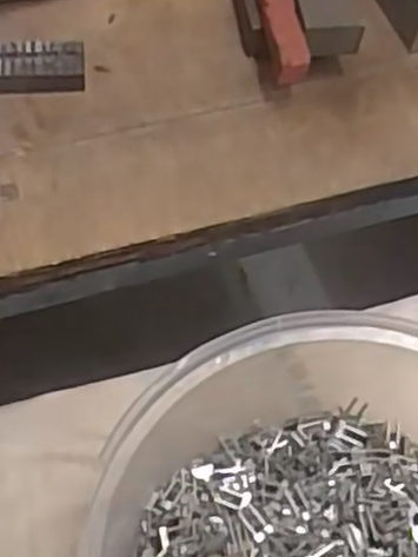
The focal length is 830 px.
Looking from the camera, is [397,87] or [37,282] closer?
[37,282]

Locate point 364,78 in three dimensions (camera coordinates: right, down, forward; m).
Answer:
(0.065, -0.083, 0.352)

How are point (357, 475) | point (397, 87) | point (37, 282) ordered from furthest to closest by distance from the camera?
point (397, 87) → point (37, 282) → point (357, 475)

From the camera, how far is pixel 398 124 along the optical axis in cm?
33.4

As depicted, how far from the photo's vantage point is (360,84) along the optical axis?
349 millimetres

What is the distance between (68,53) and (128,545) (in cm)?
19.4

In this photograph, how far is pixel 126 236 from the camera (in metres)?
0.298

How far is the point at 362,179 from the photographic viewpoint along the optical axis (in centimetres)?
32.3

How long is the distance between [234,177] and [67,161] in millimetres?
64

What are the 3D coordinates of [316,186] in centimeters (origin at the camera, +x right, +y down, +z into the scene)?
(4.1, -3.5, 31.9)

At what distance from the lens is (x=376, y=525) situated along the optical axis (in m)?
0.234

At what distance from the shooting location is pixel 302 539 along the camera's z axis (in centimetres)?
22.2

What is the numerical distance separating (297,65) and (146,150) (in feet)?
0.213

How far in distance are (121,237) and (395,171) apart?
0.109 m

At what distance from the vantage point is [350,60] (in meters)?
0.349

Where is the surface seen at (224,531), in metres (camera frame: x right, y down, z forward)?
(0.004, 0.070, 0.227)

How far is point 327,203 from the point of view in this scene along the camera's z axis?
1.048ft

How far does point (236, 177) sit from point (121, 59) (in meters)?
0.077

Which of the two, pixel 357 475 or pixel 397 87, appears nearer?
pixel 357 475

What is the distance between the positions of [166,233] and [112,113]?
59 millimetres

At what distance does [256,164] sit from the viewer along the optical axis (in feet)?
1.049

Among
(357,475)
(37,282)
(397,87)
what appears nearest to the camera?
(357,475)
